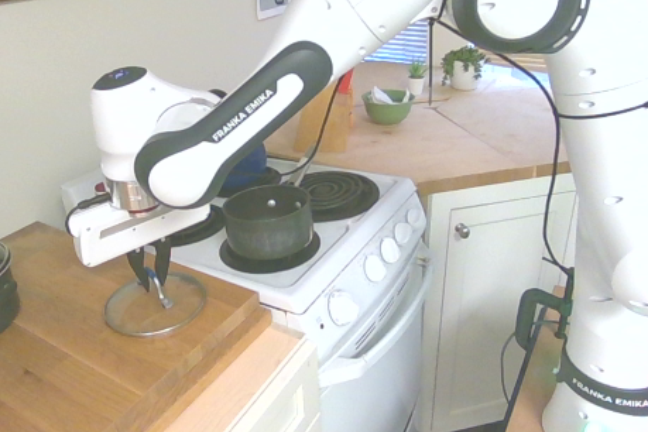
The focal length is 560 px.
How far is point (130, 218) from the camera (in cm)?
77.8
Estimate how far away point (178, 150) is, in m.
0.610
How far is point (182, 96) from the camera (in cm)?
69.8
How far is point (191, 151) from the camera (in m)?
0.610
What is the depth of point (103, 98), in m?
0.675
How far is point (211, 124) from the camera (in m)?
0.602
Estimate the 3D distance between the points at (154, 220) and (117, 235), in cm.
5.5
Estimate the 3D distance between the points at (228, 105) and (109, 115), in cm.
17.2
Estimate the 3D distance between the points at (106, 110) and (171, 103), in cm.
7.8
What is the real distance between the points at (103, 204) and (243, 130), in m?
0.263
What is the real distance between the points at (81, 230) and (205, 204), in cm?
19.9
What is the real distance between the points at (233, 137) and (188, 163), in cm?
5.7
